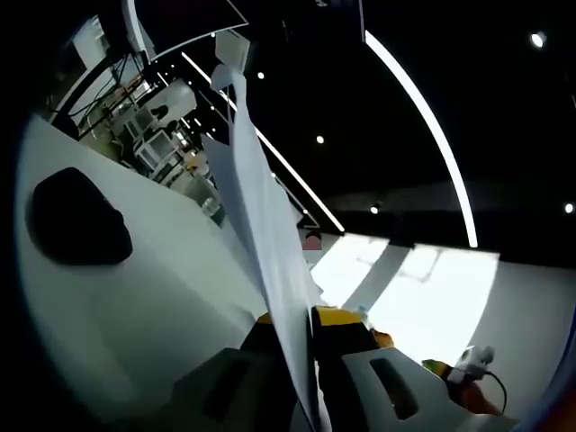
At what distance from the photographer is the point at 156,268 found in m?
0.150

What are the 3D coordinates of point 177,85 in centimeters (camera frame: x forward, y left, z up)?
(378.3, 392.3, 402.9)

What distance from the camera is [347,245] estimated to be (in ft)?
15.159

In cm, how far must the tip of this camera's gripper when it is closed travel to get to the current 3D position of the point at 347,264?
413.3

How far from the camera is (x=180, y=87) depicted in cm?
385.8

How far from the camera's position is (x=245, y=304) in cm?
30.7

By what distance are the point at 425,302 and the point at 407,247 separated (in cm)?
134.0

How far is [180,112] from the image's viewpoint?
13.939 feet

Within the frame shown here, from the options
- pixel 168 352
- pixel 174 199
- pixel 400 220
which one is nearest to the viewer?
pixel 168 352

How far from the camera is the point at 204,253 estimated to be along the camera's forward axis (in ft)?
1.194

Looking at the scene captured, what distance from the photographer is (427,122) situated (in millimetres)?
1326

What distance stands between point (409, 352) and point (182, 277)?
2.698 meters

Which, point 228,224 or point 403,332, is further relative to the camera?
point 403,332

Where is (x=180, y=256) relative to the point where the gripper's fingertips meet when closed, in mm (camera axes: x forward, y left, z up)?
(115, 187, -8)

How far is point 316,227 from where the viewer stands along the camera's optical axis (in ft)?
20.901

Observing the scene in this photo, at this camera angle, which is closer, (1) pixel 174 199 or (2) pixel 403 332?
(1) pixel 174 199

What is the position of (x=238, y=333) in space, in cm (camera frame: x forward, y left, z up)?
(19.0, 8.2, -14.1)

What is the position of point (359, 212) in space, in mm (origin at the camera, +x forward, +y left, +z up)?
(4125, -1201, 98)

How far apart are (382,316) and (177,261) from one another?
3.002 metres

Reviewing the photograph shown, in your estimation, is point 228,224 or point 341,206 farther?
point 341,206

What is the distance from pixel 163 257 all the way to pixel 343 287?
3687mm

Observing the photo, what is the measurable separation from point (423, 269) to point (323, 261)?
254.7 centimetres

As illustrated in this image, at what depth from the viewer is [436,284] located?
7.383 ft

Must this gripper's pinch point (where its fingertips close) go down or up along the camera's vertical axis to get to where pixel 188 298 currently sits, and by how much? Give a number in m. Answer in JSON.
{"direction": "down", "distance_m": 0.039}

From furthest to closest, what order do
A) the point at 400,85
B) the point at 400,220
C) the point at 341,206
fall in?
1. the point at 341,206
2. the point at 400,220
3. the point at 400,85

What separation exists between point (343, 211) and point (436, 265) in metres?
2.557

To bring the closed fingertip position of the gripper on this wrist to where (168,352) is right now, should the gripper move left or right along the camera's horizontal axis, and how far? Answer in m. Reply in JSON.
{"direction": "left", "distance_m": 0.091}
